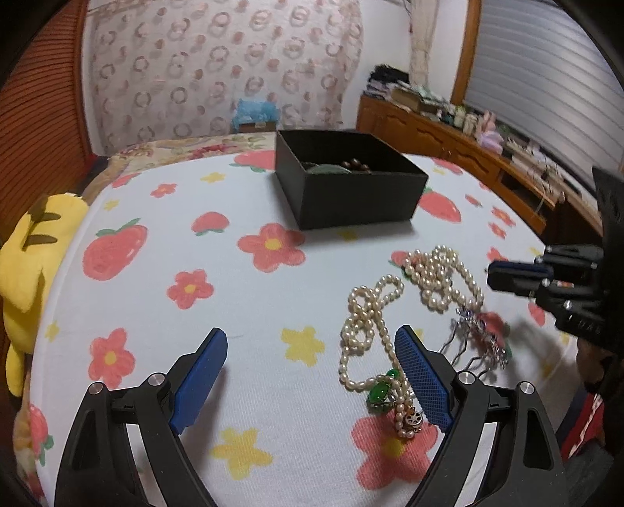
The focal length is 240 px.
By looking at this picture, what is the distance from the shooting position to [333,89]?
171.8 cm

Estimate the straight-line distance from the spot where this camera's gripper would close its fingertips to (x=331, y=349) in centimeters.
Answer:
2.3

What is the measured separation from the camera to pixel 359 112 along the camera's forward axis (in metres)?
1.963

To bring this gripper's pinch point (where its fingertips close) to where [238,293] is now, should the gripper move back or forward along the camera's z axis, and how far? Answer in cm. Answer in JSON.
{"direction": "forward", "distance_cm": 3.0}

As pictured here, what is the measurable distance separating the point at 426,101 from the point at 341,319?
1809mm

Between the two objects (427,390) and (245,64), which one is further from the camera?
(245,64)

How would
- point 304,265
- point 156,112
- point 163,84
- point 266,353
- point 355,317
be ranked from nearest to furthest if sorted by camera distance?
point 266,353, point 355,317, point 304,265, point 163,84, point 156,112

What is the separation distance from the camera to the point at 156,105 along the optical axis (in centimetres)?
130.1

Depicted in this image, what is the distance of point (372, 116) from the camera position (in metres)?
1.833

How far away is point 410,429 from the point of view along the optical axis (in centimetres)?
10.5

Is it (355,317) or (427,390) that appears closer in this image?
(427,390)

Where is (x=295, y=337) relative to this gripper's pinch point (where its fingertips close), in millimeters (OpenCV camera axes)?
(-10, 10, 13)

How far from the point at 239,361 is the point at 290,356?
0.099 ft

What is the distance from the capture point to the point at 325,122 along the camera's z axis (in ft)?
6.336

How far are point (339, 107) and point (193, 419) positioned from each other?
2.372 meters

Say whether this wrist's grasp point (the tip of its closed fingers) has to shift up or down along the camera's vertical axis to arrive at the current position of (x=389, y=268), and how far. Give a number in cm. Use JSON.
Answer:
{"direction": "up", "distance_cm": 3.2}

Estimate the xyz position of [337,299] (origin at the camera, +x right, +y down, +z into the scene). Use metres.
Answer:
(0.019, 0.024, 0.167)

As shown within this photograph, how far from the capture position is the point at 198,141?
1.099 meters

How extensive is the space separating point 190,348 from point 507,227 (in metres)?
0.437

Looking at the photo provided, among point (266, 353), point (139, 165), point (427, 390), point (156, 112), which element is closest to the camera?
point (427, 390)

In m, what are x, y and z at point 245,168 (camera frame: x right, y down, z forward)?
(-0.087, -0.127, 0.290)

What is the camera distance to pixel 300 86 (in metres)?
1.644

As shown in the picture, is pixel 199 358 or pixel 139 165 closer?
pixel 199 358

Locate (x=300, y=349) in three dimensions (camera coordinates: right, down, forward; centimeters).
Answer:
(-0.7, 5.1, 13.9)

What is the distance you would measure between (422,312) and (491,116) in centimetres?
172.8

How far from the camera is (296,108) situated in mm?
1783

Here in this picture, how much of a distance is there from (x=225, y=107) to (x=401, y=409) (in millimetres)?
2171
